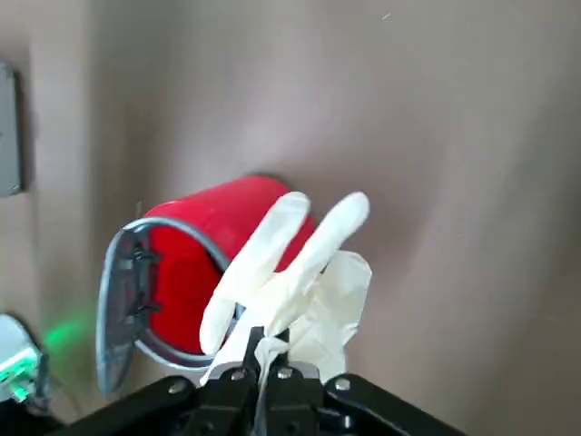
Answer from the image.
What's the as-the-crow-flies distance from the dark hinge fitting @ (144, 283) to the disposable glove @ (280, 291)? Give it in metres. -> 0.268 metres
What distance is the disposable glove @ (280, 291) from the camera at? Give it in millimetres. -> 148 millimetres
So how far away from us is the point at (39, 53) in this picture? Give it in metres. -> 0.595 metres
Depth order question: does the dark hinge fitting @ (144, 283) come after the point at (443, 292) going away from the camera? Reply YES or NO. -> NO
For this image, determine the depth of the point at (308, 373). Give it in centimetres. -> 11.4 centimetres
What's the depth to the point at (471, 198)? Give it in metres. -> 0.407 metres
